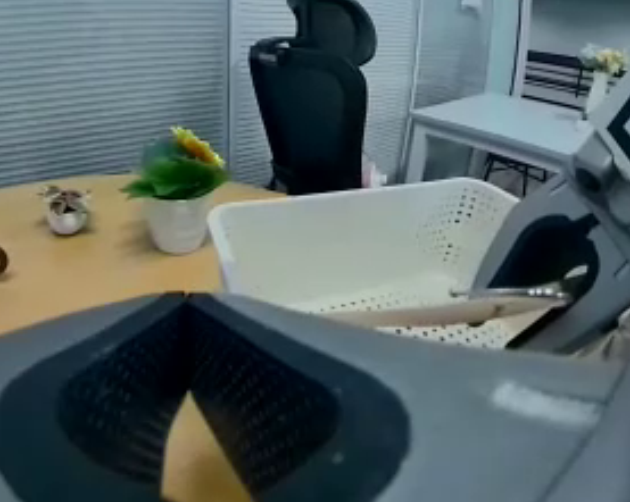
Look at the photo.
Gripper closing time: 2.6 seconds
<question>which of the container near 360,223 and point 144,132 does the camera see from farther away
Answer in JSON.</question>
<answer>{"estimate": "point 144,132"}</answer>
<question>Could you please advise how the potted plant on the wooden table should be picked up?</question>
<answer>Gently, by the pot, keeping it upright</answer>
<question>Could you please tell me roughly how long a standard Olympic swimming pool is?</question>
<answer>50 metres</answer>
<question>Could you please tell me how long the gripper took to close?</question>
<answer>2.6 seconds</answer>
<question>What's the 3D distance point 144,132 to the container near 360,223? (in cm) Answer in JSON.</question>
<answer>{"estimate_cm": 72.1}</answer>
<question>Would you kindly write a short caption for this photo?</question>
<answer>A robot gripper's view of a round table in an office with a basket and a small potted plant.</answer>
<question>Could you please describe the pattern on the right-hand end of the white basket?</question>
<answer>It has rows of small holes forming a perforated pattern.</answer>
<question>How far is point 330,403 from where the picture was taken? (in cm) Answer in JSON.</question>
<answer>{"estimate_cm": 7.0}</answer>
